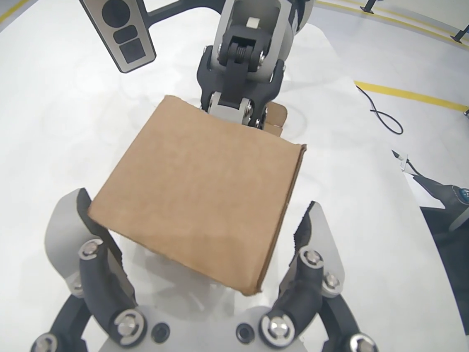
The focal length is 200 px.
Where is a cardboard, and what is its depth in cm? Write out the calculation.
Position in the image: (199, 189)
Endpoints: (119, 161), (281, 222)
Apparent span = √((281 - 119)² + (222 - 161)²) = 173 px
Actual span ≈ 8.8 cm
Depth = focal length · actual span / apparent span = 200 · 8.8 / 173 = 10.2 cm
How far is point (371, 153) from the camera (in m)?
0.244
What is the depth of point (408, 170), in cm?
100.8
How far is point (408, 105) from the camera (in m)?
1.295
